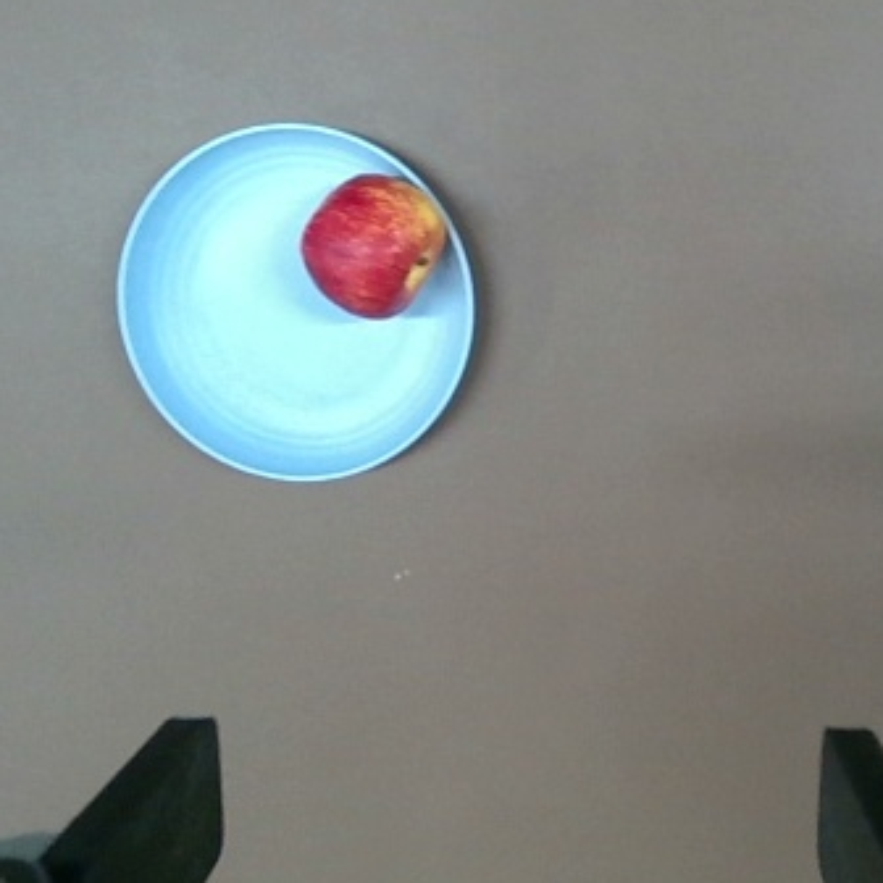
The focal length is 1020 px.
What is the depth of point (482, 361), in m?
0.595
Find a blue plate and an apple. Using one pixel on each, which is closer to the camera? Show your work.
Blue plate: pixel (290, 387), depth ≈ 59.4 cm
Apple: pixel (377, 237), depth ≈ 51.2 cm
Depths: 51.2 < 59.4
Answer: apple
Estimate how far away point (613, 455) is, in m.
0.604
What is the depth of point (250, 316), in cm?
58.8
